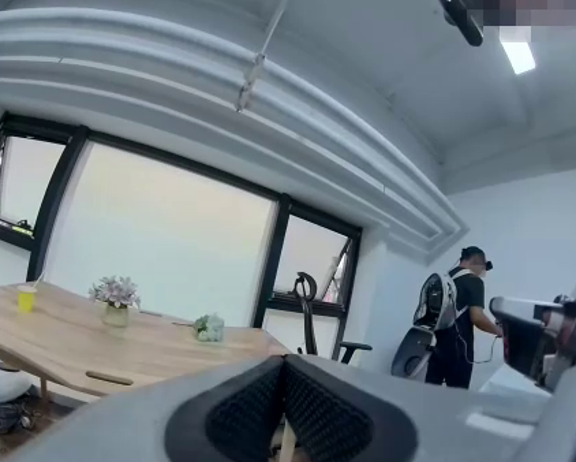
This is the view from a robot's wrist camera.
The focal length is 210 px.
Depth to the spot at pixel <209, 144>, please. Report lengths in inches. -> I'd estimate 48.4 in.
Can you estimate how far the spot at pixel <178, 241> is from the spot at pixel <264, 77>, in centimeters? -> Around 116.1 cm.
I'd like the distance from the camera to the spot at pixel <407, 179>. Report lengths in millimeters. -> Close to 1629 mm.
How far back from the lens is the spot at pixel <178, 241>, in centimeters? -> The depth is 137.3 cm.
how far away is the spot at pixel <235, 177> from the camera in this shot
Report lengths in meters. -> Maybe 1.574 m.
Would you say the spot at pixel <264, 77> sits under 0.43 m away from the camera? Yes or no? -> no
